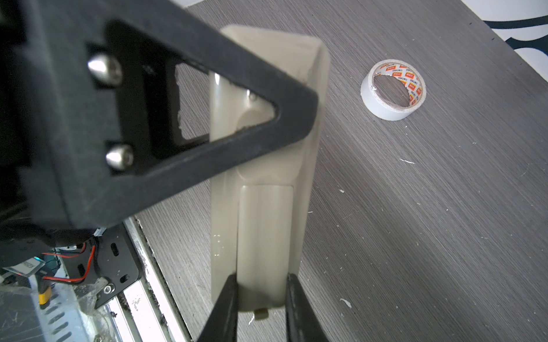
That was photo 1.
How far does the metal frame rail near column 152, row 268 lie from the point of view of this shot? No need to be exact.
239mm.
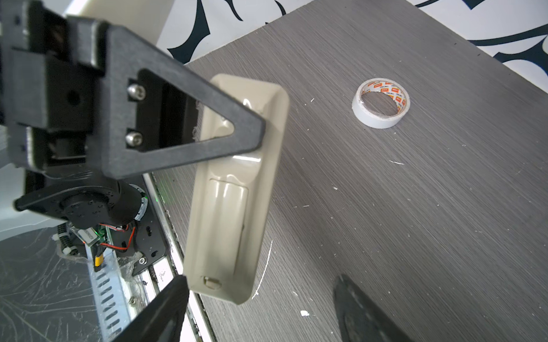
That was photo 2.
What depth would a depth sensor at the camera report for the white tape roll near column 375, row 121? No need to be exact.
363mm.
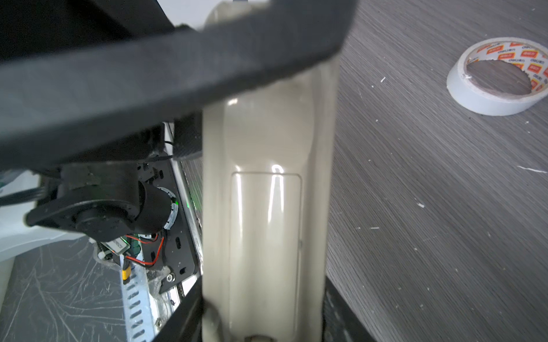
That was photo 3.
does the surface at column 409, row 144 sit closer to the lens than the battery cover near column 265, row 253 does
No.
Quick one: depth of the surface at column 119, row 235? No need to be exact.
204mm.
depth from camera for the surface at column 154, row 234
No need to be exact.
268mm.
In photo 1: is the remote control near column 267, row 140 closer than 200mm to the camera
Yes.
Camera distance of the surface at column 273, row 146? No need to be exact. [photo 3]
63mm.
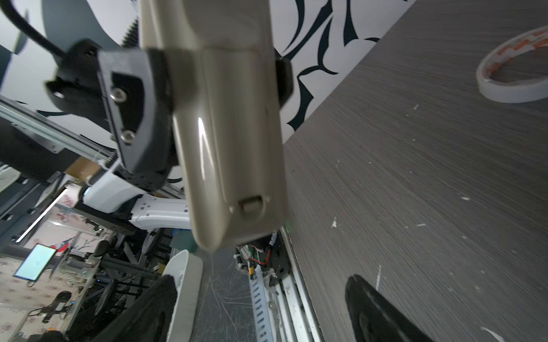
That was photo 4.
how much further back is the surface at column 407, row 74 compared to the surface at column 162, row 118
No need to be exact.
343mm.
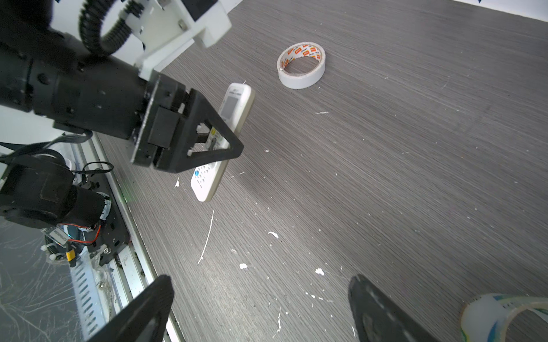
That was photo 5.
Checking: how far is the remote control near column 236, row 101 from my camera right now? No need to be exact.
209mm.
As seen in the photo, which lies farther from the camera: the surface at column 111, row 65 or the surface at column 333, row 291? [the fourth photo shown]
The surface at column 333, row 291.
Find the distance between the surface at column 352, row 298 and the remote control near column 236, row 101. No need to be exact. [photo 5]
187mm.
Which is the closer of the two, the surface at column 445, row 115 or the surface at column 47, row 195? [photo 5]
The surface at column 47, row 195.
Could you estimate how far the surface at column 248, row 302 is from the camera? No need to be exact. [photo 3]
67mm.
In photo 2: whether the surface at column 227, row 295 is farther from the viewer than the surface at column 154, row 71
Yes.
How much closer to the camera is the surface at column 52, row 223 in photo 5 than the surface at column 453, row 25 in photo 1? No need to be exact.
136mm.
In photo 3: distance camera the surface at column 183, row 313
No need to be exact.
63mm.
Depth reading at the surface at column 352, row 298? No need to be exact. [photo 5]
95mm.
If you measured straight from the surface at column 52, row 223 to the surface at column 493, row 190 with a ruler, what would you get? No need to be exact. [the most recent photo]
604mm.
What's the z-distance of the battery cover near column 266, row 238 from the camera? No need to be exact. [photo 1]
89mm.
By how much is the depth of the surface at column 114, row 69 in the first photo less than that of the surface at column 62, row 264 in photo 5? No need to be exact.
285mm.
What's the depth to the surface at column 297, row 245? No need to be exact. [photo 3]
66mm.
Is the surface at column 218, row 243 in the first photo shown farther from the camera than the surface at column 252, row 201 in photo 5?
No.
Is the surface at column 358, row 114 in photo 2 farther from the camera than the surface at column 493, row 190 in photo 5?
Yes.
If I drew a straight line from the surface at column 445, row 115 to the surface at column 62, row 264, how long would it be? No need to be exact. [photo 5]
687mm.
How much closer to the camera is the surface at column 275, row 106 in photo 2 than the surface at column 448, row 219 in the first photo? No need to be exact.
196mm.
